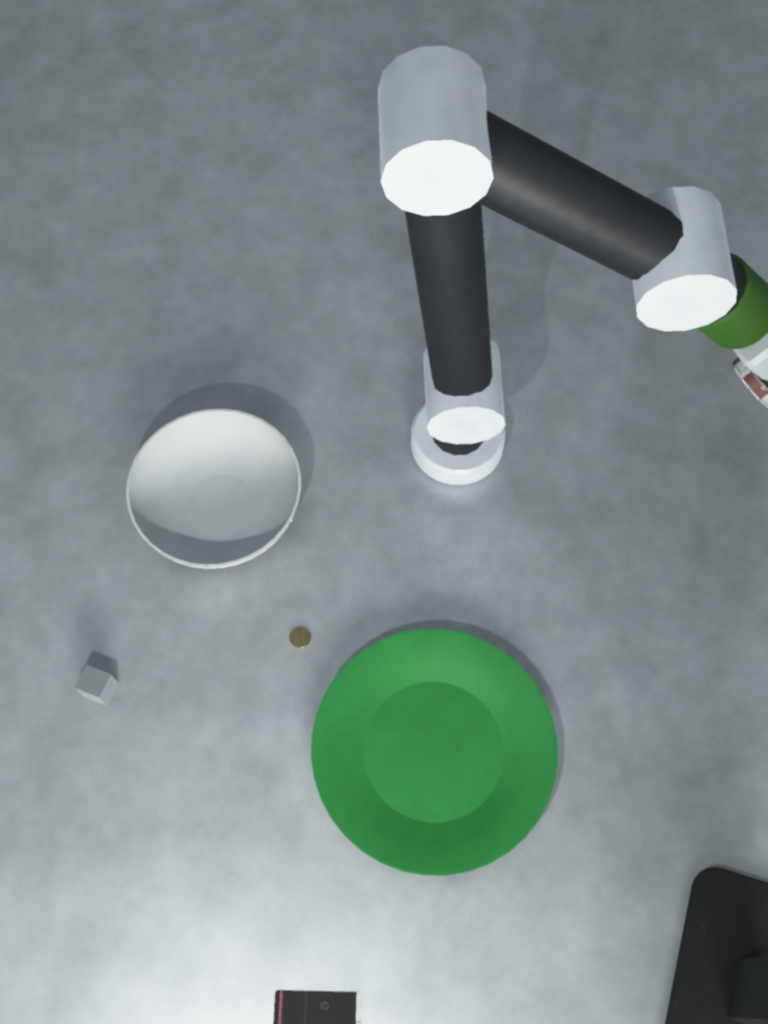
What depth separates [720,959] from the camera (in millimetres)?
1107

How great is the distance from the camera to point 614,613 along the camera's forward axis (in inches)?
49.73

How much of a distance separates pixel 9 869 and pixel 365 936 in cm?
37.5

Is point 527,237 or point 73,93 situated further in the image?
point 73,93

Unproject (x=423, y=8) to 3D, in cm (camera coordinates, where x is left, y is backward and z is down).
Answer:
(-5.8, -164.2, -74.3)

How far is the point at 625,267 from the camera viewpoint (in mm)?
945

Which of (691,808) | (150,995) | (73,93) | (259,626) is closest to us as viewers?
(150,995)

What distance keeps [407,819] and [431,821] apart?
0.03 meters

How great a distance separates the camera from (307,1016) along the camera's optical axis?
3.594 feet

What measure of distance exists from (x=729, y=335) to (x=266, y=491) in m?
0.56

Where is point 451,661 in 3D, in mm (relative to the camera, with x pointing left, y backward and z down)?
(-75, -1229, 165)

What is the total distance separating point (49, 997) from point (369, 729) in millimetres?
414

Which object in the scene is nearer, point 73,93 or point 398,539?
point 398,539

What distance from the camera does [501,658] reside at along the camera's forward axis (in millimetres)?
1221

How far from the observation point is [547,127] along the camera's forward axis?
1550 mm

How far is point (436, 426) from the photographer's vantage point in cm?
120.9

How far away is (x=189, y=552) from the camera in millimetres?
1276
